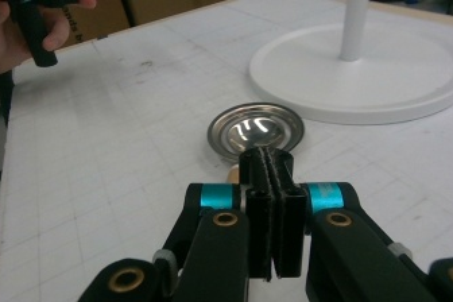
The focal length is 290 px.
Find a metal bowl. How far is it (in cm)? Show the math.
Pixel: (254, 124)
Edge pixels: (207, 138), (300, 121)
Apparent size = √((300 - 207)² + (138 - 121)²) = 95 px
True size ≈ 7.2 cm
Depth = focal length × true size / apparent size = 290 × 7.2 / 95 = 22.0 cm
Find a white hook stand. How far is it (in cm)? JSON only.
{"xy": [393, 78], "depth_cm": 25.4}
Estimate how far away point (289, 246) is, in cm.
7.5
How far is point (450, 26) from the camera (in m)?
0.352
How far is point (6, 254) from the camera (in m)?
0.182
